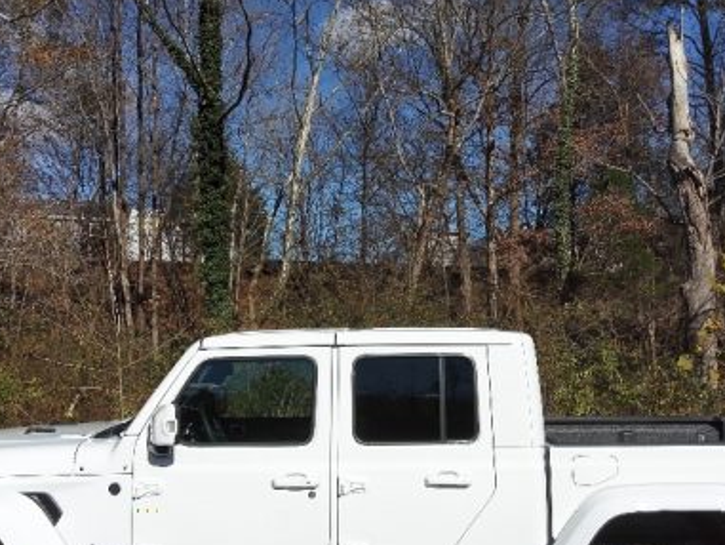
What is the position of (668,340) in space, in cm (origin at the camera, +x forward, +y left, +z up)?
(1440, -452, -100)

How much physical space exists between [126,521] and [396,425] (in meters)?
1.36

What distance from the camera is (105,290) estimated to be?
20.6 metres

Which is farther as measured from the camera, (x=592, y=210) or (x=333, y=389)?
(x=592, y=210)

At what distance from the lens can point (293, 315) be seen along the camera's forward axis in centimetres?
1511

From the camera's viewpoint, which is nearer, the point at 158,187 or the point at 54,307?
the point at 54,307

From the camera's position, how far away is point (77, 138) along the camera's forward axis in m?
24.4

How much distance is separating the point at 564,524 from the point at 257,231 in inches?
801

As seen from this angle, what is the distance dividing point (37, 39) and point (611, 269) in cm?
1488

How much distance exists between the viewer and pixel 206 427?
496cm

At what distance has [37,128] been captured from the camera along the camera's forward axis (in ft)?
75.2

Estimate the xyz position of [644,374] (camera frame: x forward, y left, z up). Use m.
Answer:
(10.58, -3.06, -1.11)

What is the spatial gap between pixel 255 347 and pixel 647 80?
26775mm

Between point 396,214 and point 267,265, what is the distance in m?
3.51

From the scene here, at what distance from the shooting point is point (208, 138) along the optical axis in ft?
61.5

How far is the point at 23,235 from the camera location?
55.9ft

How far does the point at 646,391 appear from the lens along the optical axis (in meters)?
10.2

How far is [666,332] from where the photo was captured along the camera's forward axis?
15.1 meters

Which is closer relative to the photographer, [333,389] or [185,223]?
[333,389]

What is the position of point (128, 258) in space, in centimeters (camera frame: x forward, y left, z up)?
(2344, 560, 34)

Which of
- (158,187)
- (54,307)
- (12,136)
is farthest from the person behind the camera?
(158,187)

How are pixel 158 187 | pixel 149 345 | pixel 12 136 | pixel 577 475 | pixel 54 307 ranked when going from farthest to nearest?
pixel 158 187
pixel 12 136
pixel 54 307
pixel 149 345
pixel 577 475

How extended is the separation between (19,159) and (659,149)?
18.0 meters
